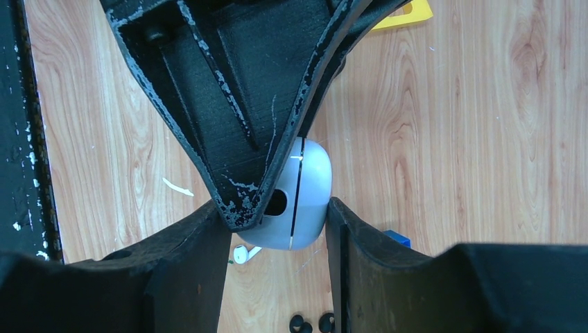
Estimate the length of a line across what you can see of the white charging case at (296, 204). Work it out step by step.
Physical size: about 4.9 cm
Edges: (270, 248), (327, 154)
Apparent size = sqrt((327 - 270)^2 + (248 - 154)^2) = 110 px
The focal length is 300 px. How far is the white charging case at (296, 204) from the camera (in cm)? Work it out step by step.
Depth = focal length * physical size / apparent size = 300 * 4.9 / 110 = 13.4 cm
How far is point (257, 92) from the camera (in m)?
0.096
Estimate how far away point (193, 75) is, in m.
0.097
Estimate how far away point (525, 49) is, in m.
0.376
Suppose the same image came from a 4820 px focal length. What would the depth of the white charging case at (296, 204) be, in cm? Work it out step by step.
Depth = focal length * physical size / apparent size = 4820 * 4.9 / 110 = 214.7 cm
